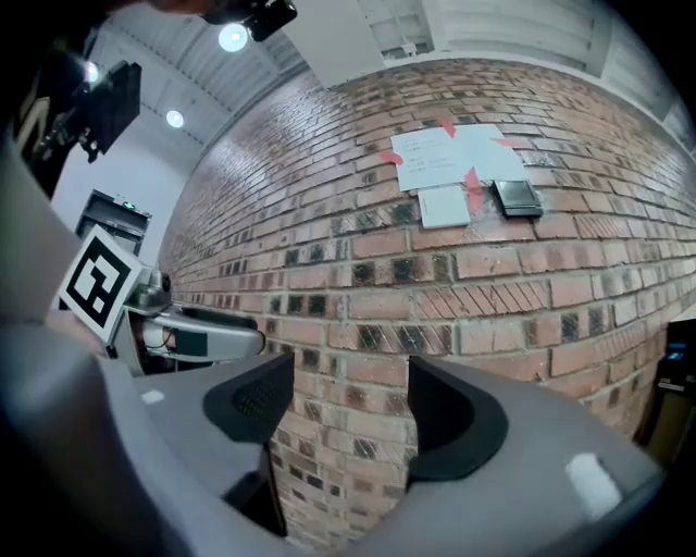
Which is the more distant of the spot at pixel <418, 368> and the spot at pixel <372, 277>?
The spot at pixel <372, 277>
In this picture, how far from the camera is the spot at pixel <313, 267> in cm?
38.0 cm
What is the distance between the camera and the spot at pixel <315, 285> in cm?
36.4 cm
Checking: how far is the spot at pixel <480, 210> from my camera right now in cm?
24.8 cm
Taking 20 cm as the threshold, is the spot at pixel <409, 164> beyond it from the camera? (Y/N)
Y
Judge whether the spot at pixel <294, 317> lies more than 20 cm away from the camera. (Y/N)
Y
